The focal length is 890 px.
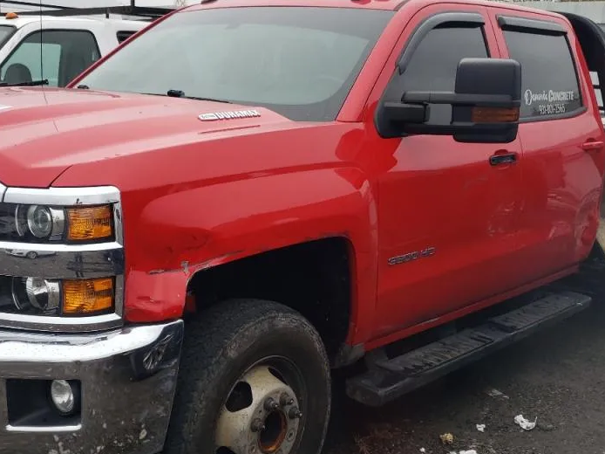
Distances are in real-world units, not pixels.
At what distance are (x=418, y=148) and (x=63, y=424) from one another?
5.91 feet

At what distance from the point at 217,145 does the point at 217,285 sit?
1.87 ft

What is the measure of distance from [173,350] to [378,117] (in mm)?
1318

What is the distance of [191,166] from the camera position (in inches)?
106

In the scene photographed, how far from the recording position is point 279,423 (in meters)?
3.11

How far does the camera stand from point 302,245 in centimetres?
321

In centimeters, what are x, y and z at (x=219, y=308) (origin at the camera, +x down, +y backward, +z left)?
(27, -296, 28)

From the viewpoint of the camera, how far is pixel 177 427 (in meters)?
2.72

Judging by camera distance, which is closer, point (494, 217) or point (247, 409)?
point (247, 409)

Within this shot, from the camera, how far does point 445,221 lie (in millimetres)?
3737

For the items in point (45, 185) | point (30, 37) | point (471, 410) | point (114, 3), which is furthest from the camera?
point (114, 3)

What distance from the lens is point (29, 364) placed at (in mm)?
2399

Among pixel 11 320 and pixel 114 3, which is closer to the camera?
pixel 11 320

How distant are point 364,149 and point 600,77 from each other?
2.94 metres

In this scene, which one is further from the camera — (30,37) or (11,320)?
(30,37)

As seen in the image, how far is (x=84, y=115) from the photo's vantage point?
2982 millimetres

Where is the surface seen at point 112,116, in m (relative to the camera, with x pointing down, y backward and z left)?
(-0.37, -2.98, 0.64)

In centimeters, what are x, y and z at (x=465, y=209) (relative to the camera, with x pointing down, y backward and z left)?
(-7, -385, -70)

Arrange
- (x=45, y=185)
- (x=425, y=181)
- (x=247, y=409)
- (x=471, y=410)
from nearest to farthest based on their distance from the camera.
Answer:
(x=45, y=185)
(x=247, y=409)
(x=425, y=181)
(x=471, y=410)

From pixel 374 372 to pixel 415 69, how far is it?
127cm

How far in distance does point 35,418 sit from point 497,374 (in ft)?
10.1

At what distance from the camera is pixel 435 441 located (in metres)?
4.02

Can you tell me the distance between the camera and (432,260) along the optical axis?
12.2 feet
